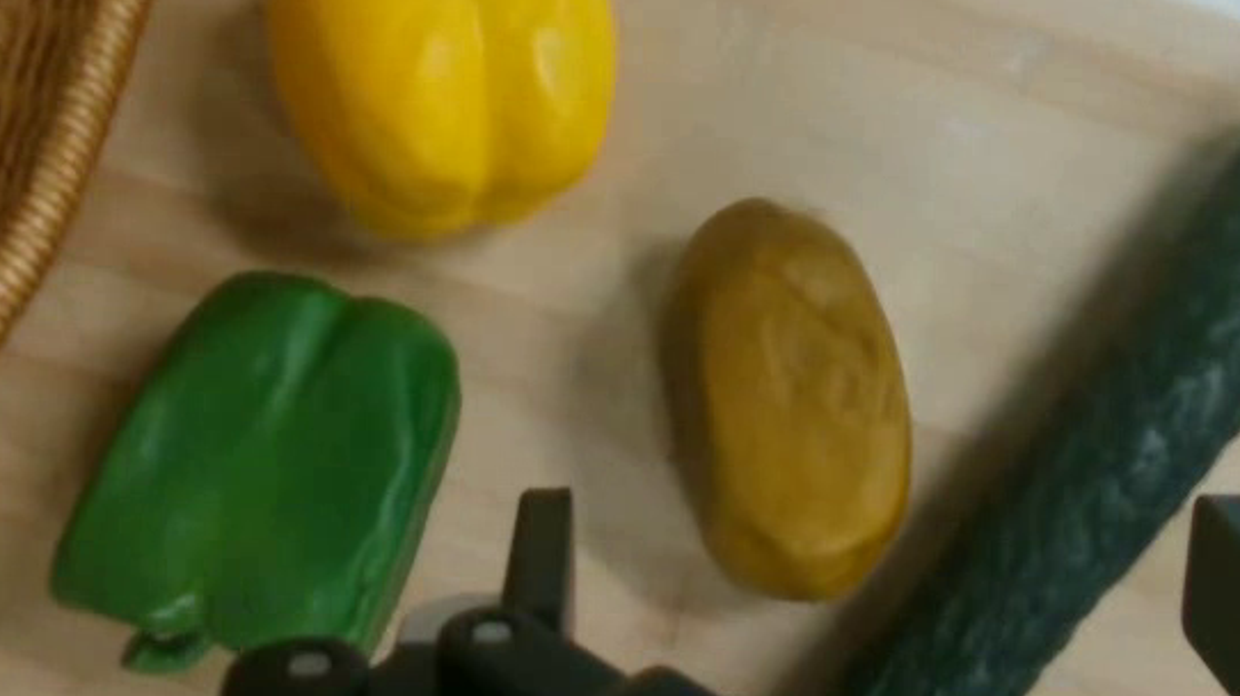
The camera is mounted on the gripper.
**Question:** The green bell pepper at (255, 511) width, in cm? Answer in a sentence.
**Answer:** A gripper closing on the green bell pepper at (255, 511) needs an opening of about 6.1 cm.

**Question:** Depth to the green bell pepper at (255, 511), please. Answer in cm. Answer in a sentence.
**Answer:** The camera sees the green bell pepper at (255, 511) at a depth of 26.5 cm.

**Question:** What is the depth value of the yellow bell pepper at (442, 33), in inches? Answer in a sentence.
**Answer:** Along the camera's viewing axis, the yellow bell pepper at (442, 33) is 11.1 in out.

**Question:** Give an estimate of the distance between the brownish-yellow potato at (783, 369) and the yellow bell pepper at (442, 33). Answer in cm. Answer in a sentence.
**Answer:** From the brownish-yellow potato at (783, 369) to the yellow bell pepper at (442, 33) it is 10.0 cm.

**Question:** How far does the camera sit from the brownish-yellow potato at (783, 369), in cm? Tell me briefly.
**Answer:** The depth of the brownish-yellow potato at (783, 369) is 29.6 cm.

